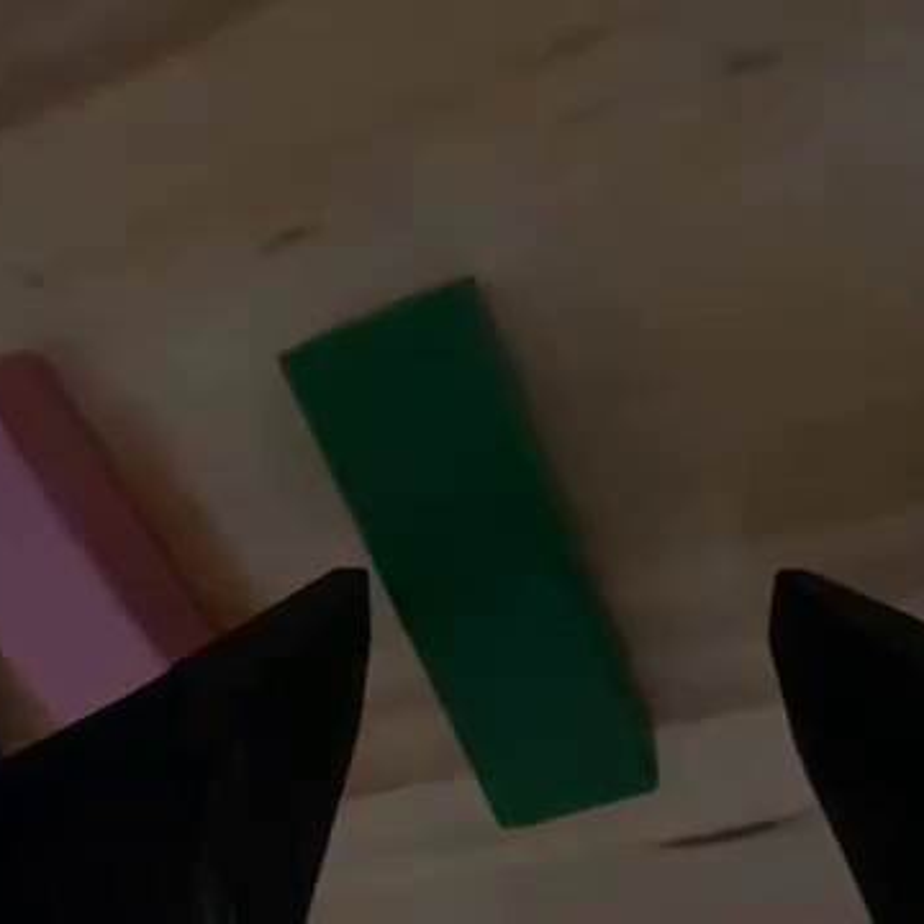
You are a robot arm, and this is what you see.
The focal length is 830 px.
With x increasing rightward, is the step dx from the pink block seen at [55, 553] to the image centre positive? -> Yes.
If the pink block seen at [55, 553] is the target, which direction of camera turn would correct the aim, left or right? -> Left.
